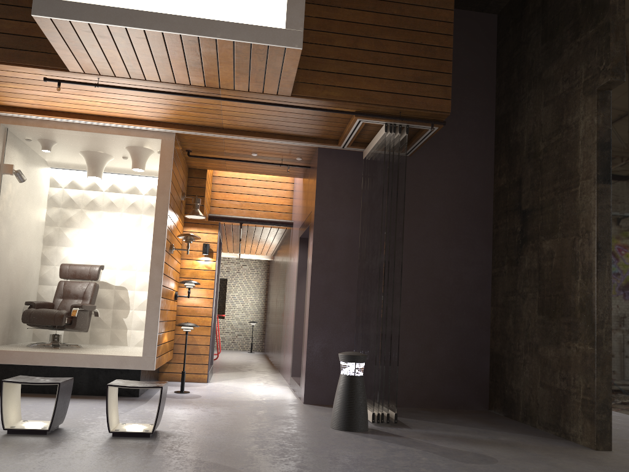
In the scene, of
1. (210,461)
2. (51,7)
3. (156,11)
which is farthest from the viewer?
(156,11)

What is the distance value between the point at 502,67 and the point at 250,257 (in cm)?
859

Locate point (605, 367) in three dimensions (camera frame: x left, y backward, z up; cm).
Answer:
(-252, -471, -90)

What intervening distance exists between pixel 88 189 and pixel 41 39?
9.97 feet

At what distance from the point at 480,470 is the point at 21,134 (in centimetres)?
598

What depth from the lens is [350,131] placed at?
5836 millimetres

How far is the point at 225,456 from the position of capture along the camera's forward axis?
375 centimetres

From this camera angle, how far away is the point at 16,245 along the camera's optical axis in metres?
6.64

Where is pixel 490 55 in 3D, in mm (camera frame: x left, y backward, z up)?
(-2282, -7054, 2690)

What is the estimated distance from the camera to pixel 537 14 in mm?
6110

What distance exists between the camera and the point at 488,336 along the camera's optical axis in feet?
21.9

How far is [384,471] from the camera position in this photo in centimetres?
360

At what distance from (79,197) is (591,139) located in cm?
641

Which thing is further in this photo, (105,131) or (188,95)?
(105,131)

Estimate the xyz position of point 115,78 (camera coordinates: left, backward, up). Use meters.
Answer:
(1.83, -4.98, 1.69)

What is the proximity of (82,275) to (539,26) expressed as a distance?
6.30 metres

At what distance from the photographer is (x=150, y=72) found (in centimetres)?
483

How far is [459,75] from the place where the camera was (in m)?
6.97

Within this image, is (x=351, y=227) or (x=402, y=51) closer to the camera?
(x=402, y=51)

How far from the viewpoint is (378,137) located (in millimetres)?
5771

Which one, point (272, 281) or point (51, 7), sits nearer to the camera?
point (51, 7)

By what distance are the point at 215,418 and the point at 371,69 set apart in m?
3.66

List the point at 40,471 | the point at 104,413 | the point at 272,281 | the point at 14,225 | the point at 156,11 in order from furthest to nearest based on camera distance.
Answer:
1. the point at 272,281
2. the point at 14,225
3. the point at 156,11
4. the point at 104,413
5. the point at 40,471
